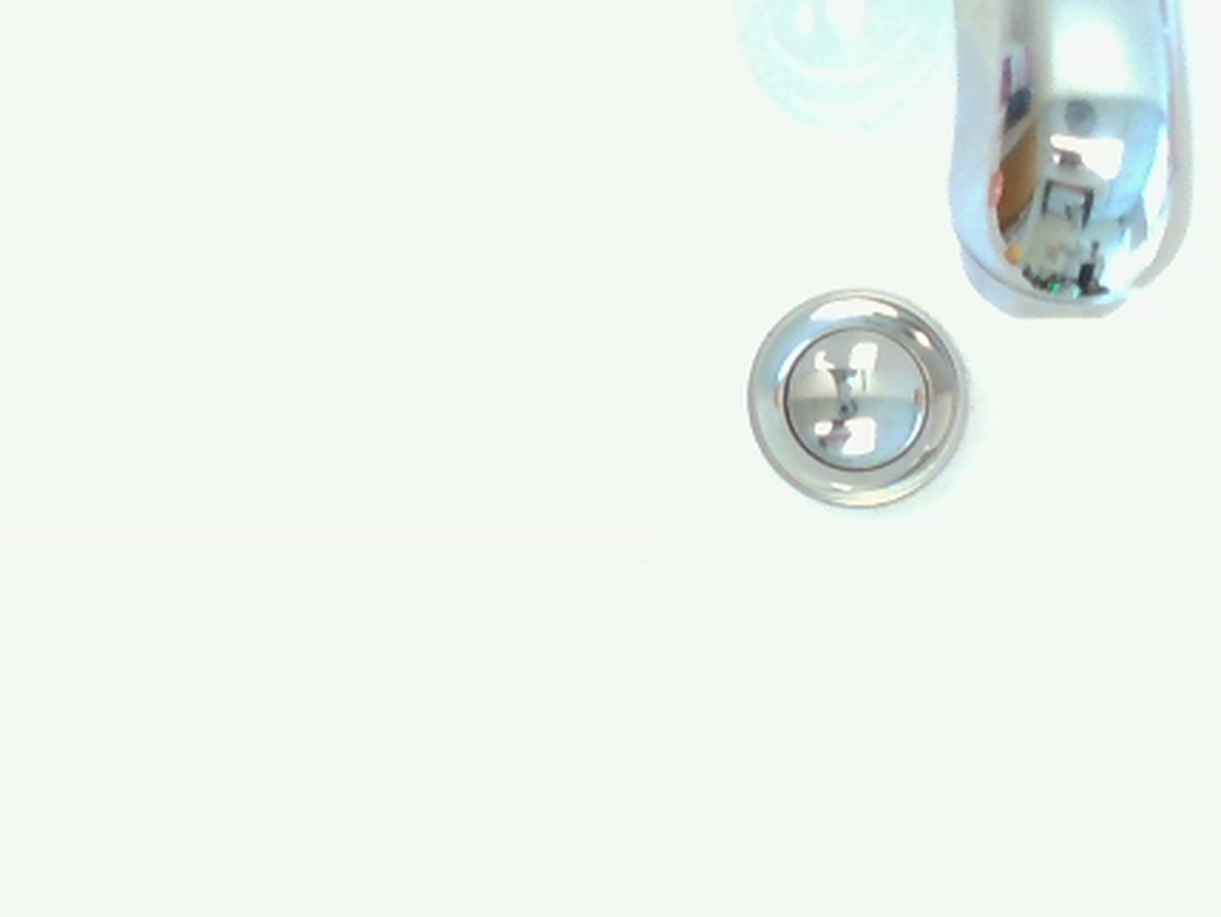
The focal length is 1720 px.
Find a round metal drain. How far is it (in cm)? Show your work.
Location: (853, 381)
Endpoints: (858, 290), (858, 506)
Apparent span = 506 - 290 = 216 px
Real span ~ 5.6 cm
Distance from the camera = focal length * real span / apparent span = 1720 * 5.6 / 216 = 44.6 cm
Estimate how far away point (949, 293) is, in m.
0.450
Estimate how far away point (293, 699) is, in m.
0.451
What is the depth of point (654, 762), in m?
0.445
